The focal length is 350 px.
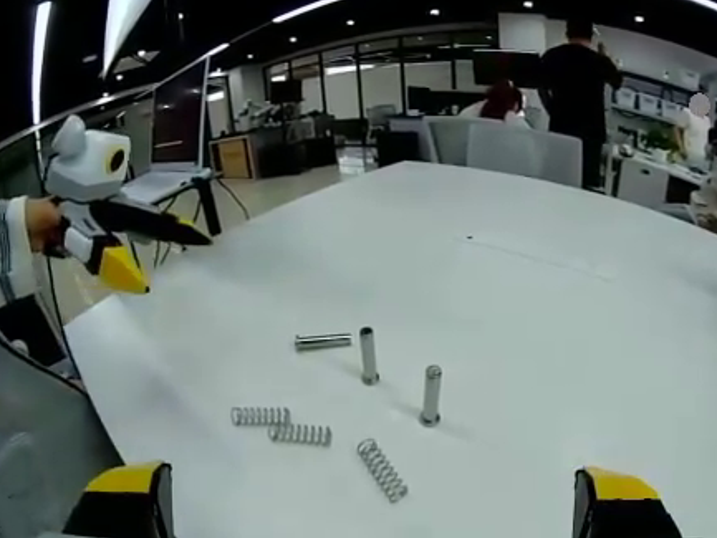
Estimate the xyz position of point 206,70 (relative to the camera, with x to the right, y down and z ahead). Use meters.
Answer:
(-0.291, -0.396, 0.558)

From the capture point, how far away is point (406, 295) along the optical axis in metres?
0.447

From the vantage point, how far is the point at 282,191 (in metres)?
4.127

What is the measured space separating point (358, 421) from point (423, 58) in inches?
247.61

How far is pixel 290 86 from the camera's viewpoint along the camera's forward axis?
4.742 meters

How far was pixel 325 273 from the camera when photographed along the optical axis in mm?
516

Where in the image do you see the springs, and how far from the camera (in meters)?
(383,469), 0.226 meters

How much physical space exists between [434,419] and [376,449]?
0.056 meters

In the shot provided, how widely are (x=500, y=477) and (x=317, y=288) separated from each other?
339 mm

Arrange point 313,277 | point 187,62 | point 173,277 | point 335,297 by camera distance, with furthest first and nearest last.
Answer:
point 187,62
point 173,277
point 313,277
point 335,297

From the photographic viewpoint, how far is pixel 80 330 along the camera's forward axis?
45.3cm

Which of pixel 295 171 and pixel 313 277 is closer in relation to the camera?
pixel 313 277

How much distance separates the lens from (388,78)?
545.7 centimetres

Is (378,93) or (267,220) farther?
(378,93)

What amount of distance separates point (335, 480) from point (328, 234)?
0.491m

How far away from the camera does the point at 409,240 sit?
60.0cm

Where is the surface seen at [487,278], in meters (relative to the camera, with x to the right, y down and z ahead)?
(0.180, 0.011, 0.468)

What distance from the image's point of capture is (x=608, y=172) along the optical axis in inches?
90.86
